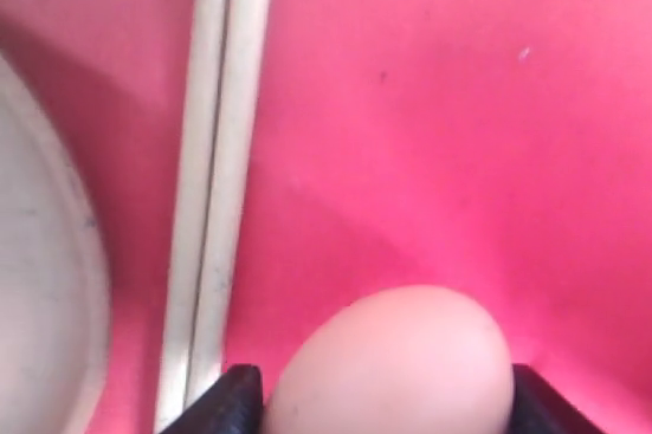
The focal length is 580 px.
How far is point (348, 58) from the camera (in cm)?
11.7
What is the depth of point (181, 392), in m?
0.141
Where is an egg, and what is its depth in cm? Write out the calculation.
Pixel: (387, 413)
Edge pixels: (263, 419), (508, 419)
Size in the image = 508 − 263 = 245 px
Real size ≈ 4.4 cm
Distance = focal length × real size / size in the image = 580 × 4.4 / 245 = 10.4 cm
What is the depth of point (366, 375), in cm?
10.0
